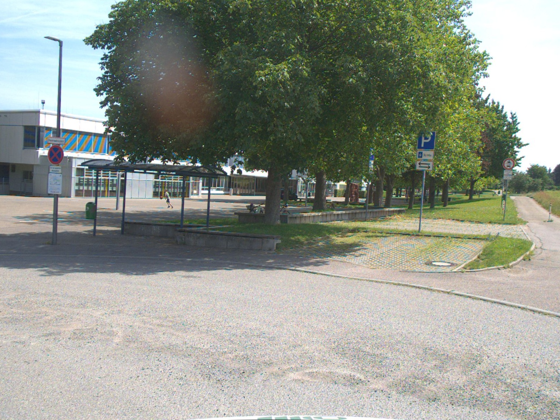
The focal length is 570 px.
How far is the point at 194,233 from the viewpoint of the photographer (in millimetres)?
17375

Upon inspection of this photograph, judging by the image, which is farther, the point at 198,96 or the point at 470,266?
the point at 198,96

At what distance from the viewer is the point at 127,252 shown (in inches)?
631

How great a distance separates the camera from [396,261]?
47.5 ft

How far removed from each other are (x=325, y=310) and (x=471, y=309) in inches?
84.3

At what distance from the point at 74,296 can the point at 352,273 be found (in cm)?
584

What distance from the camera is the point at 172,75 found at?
50.7ft

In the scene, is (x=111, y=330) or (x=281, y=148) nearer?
(x=111, y=330)

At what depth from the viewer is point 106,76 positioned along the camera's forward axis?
64.1 feet

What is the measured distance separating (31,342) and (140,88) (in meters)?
10.4

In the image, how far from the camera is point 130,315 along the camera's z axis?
25.9 feet

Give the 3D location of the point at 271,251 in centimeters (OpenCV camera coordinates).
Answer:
(-24, 111, 1600)

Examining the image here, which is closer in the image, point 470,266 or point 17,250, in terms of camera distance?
point 470,266

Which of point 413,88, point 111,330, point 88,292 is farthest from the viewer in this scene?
point 413,88

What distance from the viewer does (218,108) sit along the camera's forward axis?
1521 centimetres

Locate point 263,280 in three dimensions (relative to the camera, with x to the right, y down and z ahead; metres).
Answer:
(-0.33, 1.35, 11.30)

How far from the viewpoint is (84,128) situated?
5967 cm

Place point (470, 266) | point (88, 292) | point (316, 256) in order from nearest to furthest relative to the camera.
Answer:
1. point (88, 292)
2. point (470, 266)
3. point (316, 256)

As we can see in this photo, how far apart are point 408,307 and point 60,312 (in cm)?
511

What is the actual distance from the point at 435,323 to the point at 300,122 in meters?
8.67

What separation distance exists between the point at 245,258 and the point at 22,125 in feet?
167

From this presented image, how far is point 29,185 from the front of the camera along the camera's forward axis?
198ft

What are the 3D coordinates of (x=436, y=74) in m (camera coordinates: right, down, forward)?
(4.38, -3.62, 15.80)
